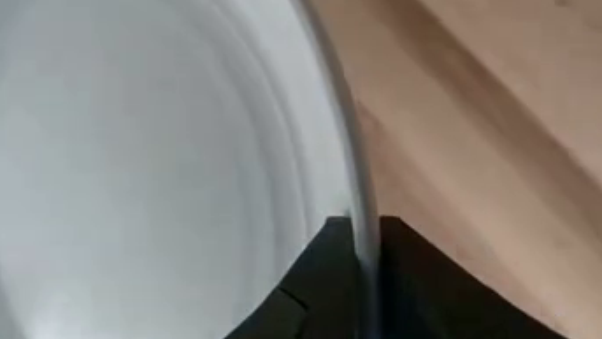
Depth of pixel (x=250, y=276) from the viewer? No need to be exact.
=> Estimated at 6 in.
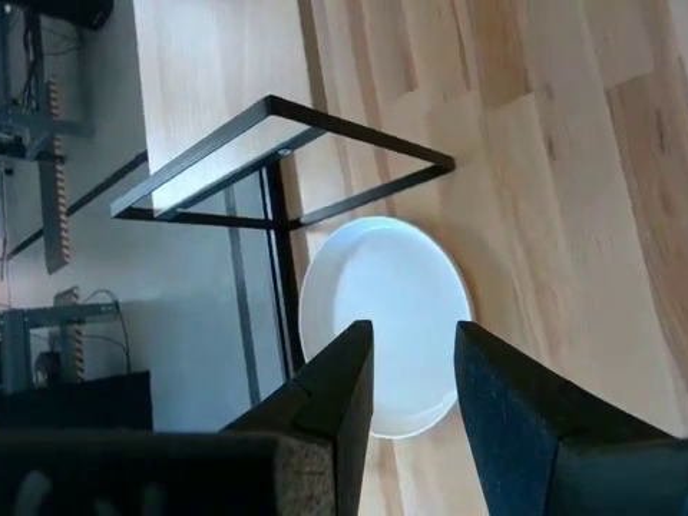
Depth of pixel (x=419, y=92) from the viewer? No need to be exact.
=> Estimated at 15 in.
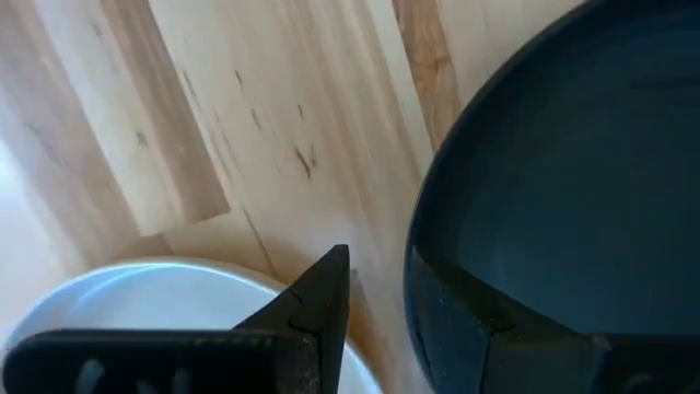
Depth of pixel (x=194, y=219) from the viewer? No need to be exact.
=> Estimated at 6 in.
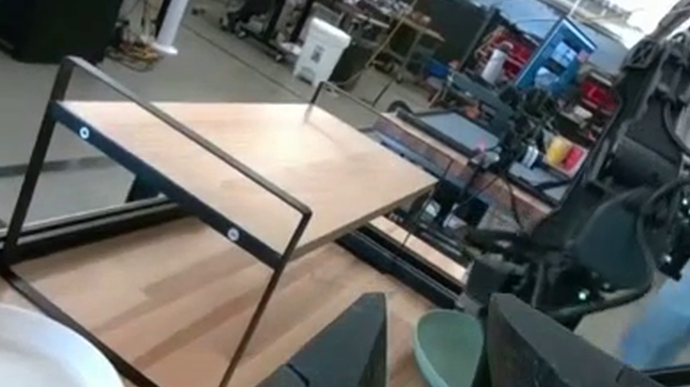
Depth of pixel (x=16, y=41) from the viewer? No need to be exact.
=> Estimated at 128 in.
